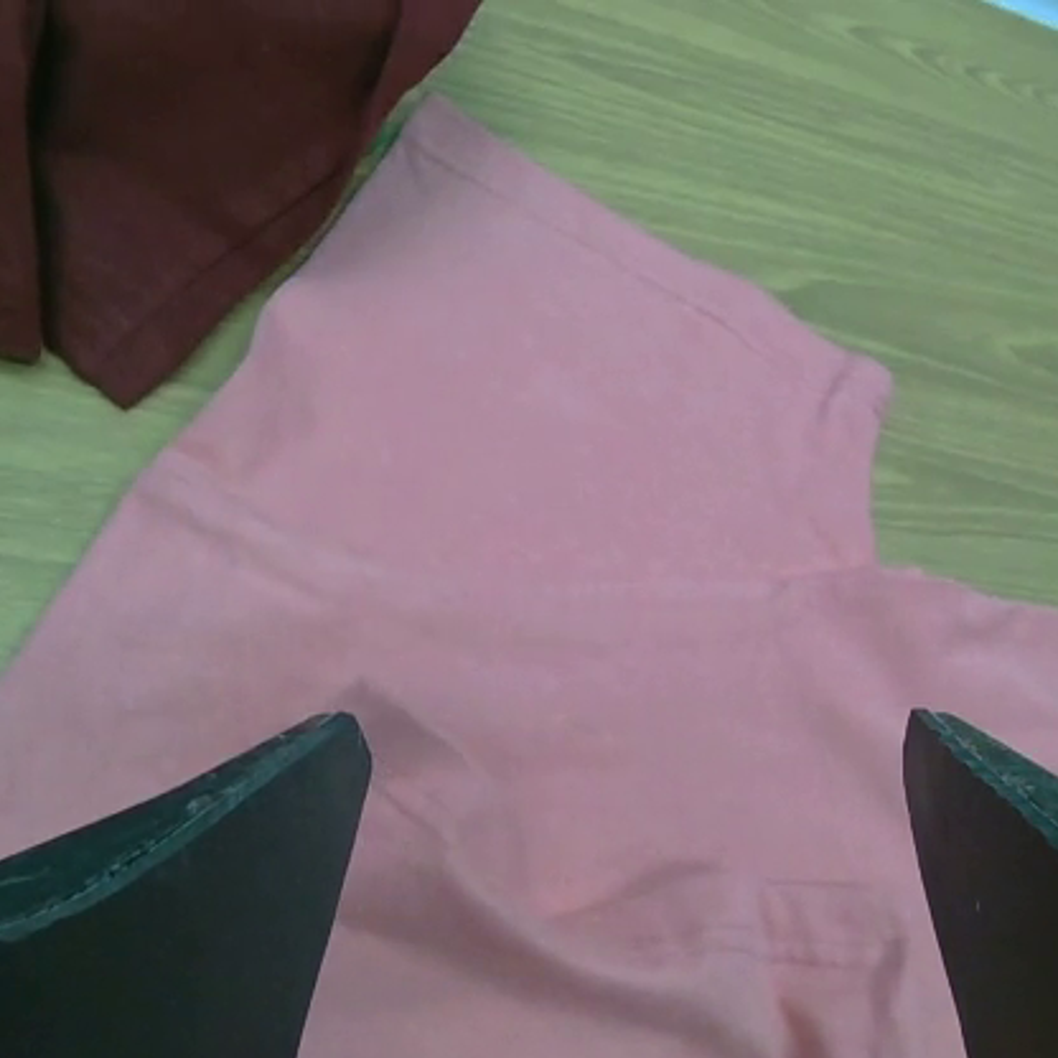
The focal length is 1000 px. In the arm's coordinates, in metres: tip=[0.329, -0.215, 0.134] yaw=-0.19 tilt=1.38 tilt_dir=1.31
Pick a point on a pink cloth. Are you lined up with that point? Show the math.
Pink cloth: at (517, 502)
Spot straight below the gripper: (477, 895)
Offset right in the picture ≈ 0.000 m
Offset up in the picture ≈ 0.115 m
Picture right, in the arm's axes = (cos(yaw), sin(yaw)) = (cos(-0.19), sin(-0.19)) = (0.982, -0.189)
Picture up, in the arm's axes = (-sin(yaw), cos(yaw)) = (0.189, 0.982)
Move = offset right * picture right + offset up * picture up = 0.000 * (0.982, -0.189) + 0.115 * (0.189, 0.982) = (0.022, 0.113) m
Target = tip + move = (0.329, -0.215) + (0.022, 0.113) = (0.351, -0.102) m
Distance to move = sqrt(0.022^2 + 0.113^2) = 0.115 m
Lined up (within 0.02 m)? 0.115 >= 0.02, so no
